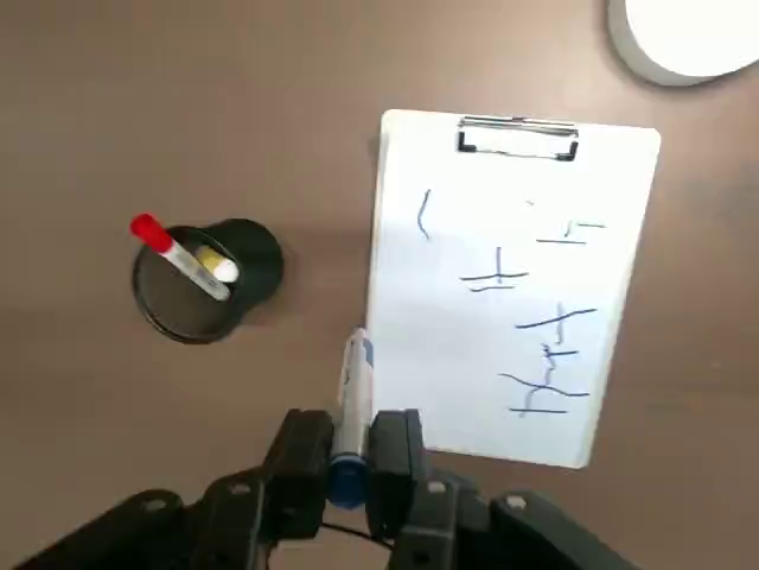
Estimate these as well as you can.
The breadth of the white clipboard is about 220 millimeters.
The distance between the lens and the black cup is 342 millimeters.
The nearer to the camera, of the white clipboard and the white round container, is the white round container.
